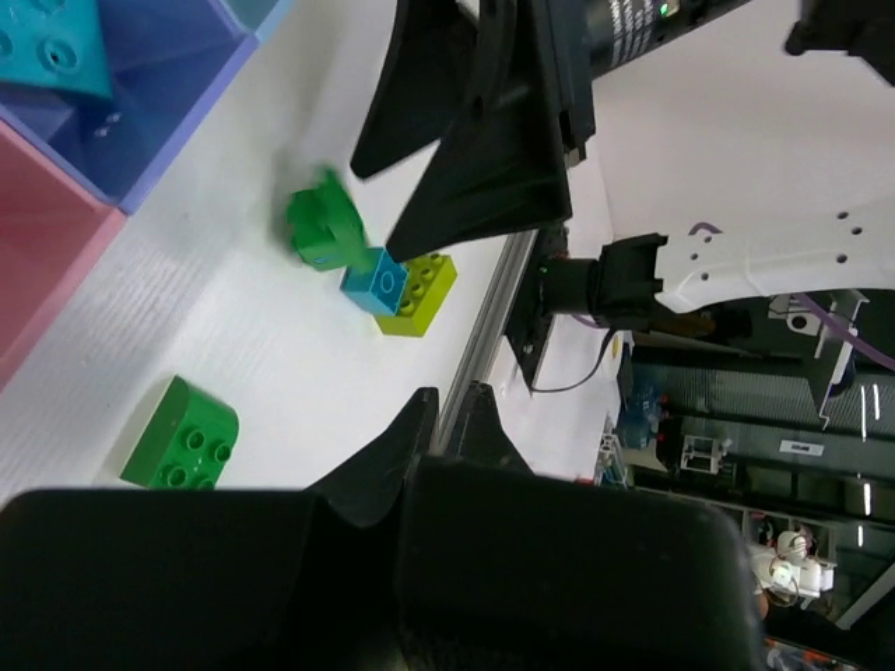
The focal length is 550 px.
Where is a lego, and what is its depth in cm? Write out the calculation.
Pixel: (185, 448)
Edge pixels: (146, 425), (223, 466)
Apparent span = sqrt((223 - 146)^2 + (466 - 425)^2) = 87 px
Real span: about 3.6 cm
Distance from the camera = focal length * real span / apparent span = 550 * 3.6 / 87 = 22.8 cm
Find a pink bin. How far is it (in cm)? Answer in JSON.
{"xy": [58, 229], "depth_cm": 14.5}
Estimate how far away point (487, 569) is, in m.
0.040
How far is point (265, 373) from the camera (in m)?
0.287
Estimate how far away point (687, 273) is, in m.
0.488
